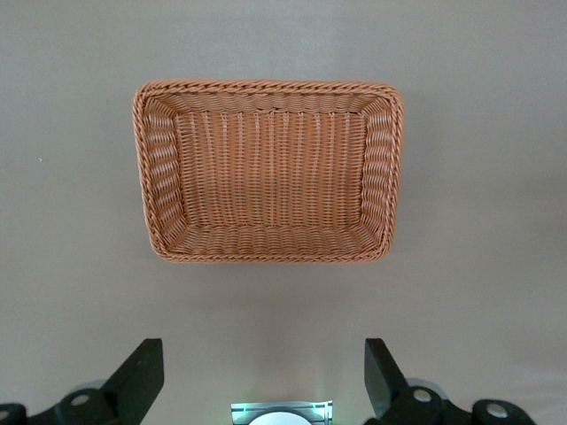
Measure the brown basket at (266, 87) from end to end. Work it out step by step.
Physical size: about 34.1 cm
Endpoints: (139, 170), (400, 170)
Size in pixels = 400 - 139 = 261 px
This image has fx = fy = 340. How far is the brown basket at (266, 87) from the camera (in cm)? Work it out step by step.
Depth = focal length * physical size / size in pixels = 340 * 34.1 / 261 = 44.4 cm
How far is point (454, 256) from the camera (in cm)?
56.2
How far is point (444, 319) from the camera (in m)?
0.597
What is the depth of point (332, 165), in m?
0.510
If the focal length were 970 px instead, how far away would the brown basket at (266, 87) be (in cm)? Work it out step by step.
Depth = focal length * physical size / size in pixels = 970 * 34.1 / 261 = 126.7 cm
